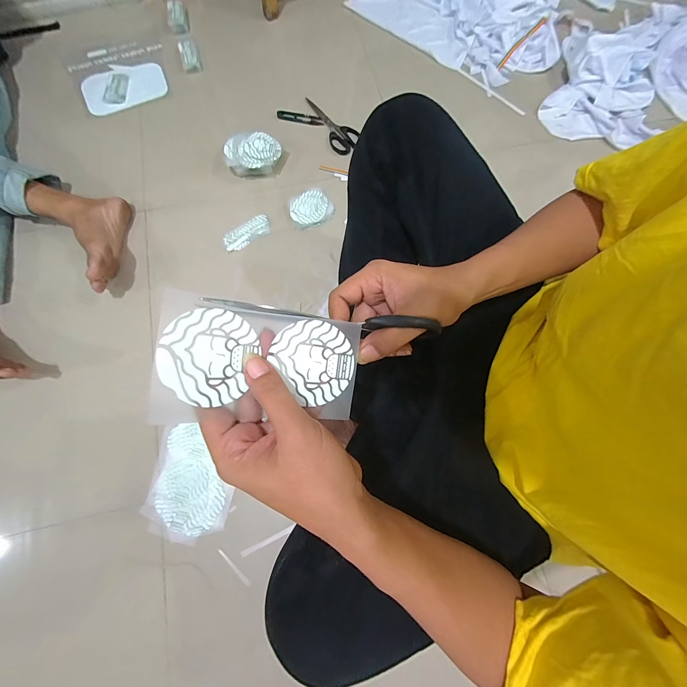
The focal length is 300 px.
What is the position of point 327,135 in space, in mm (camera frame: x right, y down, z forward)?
(-38, -493, 722)

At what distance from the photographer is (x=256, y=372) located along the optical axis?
22.1cm

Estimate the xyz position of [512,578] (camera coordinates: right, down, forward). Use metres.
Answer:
(0.164, 0.228, 0.297)

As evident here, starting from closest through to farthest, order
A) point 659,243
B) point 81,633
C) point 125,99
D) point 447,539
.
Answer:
1. point 659,243
2. point 447,539
3. point 81,633
4. point 125,99

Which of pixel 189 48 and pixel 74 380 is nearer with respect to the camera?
pixel 74 380

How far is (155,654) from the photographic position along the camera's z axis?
1.415 ft

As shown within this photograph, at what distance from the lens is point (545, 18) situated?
807 millimetres

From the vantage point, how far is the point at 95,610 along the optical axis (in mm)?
450

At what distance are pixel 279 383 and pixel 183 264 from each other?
54.8 cm

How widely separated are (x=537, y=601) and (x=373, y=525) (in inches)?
7.69

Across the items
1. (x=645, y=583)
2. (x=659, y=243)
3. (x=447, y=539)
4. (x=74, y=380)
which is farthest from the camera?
(x=74, y=380)

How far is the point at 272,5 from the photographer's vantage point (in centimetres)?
79.6

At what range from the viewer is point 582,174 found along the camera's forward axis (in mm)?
331

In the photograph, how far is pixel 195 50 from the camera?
74.1 centimetres

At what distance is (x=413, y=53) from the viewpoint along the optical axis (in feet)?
2.631

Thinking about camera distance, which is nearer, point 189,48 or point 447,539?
point 447,539

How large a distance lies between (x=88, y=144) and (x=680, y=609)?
1.138m

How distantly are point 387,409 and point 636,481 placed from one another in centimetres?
28.6

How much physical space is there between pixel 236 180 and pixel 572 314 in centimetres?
70.1

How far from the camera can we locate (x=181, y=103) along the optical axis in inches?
29.84

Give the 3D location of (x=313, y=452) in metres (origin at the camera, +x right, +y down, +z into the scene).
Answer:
(-0.020, 0.073, 0.202)

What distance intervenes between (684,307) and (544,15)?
1.087 metres

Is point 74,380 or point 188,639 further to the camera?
point 74,380
